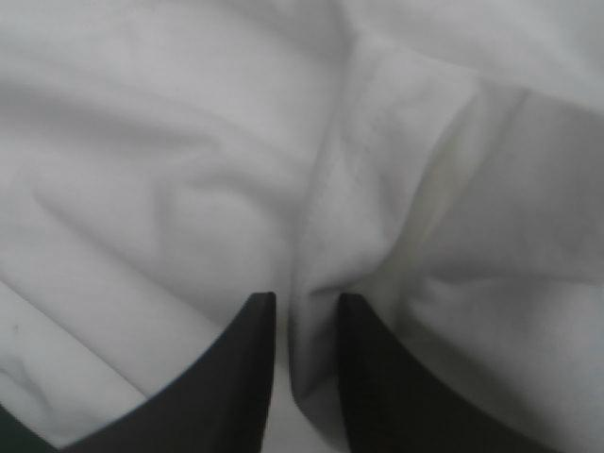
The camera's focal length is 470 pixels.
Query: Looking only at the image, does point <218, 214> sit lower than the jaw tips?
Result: no
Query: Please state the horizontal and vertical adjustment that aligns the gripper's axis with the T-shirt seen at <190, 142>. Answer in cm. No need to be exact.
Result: left: 4 cm; up: 4 cm
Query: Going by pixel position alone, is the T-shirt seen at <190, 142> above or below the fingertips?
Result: above
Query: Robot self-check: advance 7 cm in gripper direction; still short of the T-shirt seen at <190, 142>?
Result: no
